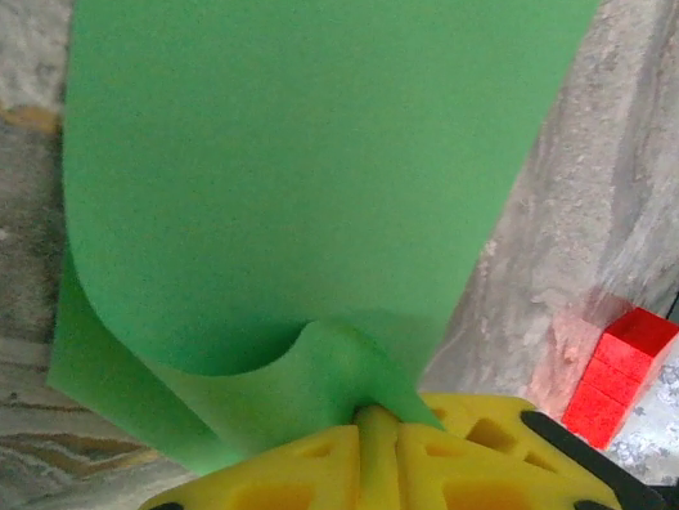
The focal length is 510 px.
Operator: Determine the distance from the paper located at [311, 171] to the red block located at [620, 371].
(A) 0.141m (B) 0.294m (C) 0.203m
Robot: (B) 0.294m
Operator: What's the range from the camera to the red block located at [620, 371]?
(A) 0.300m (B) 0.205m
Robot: (A) 0.300m
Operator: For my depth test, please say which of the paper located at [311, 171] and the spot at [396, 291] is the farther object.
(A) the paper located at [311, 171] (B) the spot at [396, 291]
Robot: (B) the spot at [396, 291]
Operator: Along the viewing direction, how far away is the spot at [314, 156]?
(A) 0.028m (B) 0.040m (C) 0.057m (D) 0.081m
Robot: (D) 0.081m
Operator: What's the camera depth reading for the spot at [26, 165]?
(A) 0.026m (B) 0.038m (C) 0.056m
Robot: (C) 0.056m
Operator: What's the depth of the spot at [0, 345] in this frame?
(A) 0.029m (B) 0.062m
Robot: (B) 0.062m
